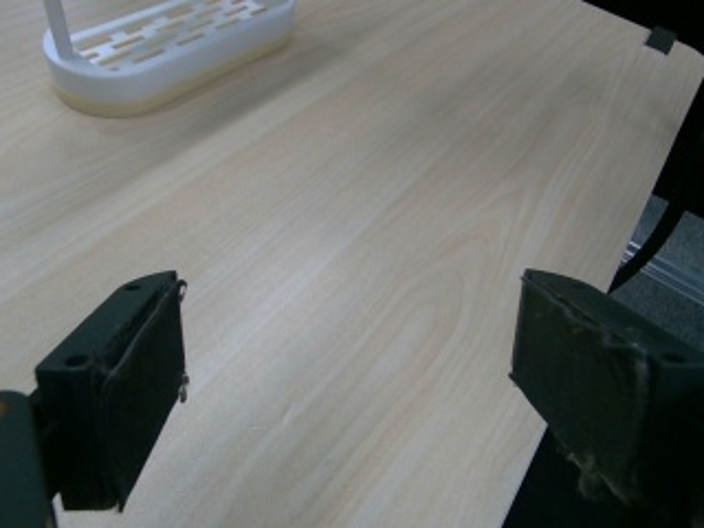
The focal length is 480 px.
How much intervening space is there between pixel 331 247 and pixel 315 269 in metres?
0.016

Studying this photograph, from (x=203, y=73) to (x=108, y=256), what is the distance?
0.132 m

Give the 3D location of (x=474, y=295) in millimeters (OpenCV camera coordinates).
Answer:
(55, 15, 223)

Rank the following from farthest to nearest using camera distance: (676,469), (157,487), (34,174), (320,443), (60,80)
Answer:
(60,80) → (34,174) → (320,443) → (157,487) → (676,469)

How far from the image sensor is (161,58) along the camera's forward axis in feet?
0.794

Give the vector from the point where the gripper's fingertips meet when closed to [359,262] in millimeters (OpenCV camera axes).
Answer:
(3, -8, 105)

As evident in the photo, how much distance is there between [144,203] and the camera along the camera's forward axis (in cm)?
21.4

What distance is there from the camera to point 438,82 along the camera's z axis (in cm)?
33.0

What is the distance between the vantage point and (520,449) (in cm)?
18.3

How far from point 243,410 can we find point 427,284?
0.327 ft

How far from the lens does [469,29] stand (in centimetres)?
38.9

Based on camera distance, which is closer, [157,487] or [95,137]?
[157,487]

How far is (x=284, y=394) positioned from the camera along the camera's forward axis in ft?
0.568

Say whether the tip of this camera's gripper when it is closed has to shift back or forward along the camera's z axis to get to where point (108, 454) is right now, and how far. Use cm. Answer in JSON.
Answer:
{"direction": "back", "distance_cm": 5.1}

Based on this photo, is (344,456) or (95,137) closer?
(344,456)

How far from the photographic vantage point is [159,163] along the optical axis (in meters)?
0.231

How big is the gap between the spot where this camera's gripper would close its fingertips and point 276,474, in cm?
8.0

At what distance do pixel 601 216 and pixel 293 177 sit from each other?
0.172m

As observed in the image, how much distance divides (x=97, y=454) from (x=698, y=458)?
80 mm

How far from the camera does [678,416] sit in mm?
67

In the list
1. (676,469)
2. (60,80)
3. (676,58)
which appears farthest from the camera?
(676,58)

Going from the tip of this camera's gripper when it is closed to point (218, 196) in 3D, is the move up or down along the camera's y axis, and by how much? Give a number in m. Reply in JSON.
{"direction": "up", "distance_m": 0.040}

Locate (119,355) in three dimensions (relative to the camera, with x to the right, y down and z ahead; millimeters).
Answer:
(-34, 13, 67)

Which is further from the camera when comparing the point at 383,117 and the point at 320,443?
the point at 383,117

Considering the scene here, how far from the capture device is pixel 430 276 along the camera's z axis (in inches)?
8.80

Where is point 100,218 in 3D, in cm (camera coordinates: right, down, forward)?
(-11.2, -2.0, 20.3)

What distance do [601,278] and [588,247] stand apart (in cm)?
2.0
